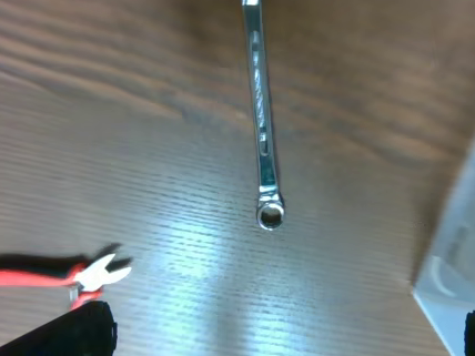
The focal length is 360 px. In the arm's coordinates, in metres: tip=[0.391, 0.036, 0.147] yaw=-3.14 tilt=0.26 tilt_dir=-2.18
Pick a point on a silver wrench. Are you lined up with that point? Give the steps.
Silver wrench: at (270, 207)
Going straight down, the gripper lands at: (256, 194)
Error right in the image: about 0.009 m
Error up in the image: about -0.010 m
Image right, in the arm's axes = (cos(yaw), sin(yaw)) = (cos(-3.14), sin(-3.14)) = (-1.000, -0.002)
Image up, in the arm's axes = (-sin(yaw), cos(yaw)) = (0.002, -1.000)
Move = error right * image right + error up * image up = 0.009 * (-1.000, -0.002) + (-0.010) * (0.002, -1.000) = (-0.009, 0.010) m
Goal = tip + move = (0.391, 0.036) + (-0.009, 0.010) = (0.382, 0.046) m
Distance to move = sqrt((-0.009)^2 + 0.010^2) = 0.013 m
Lined up (within 0.02 m)? 0.013 < 0.02, so yes
